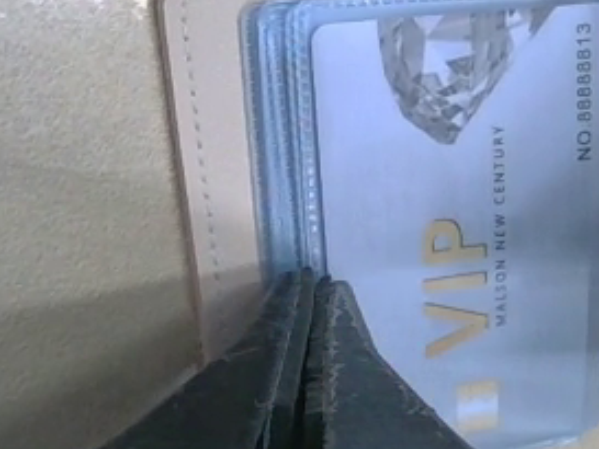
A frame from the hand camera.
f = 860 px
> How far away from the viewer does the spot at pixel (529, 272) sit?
Approximately 6.1 inches
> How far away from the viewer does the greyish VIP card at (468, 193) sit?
Approximately 5.9 inches
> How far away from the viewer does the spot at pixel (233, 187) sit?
Approximately 5.7 inches
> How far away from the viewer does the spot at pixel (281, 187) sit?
Approximately 5.7 inches
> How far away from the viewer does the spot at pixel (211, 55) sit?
Approximately 5.4 inches
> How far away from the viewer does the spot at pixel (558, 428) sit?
Approximately 6.6 inches
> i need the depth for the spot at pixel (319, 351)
Approximately 4.3 inches
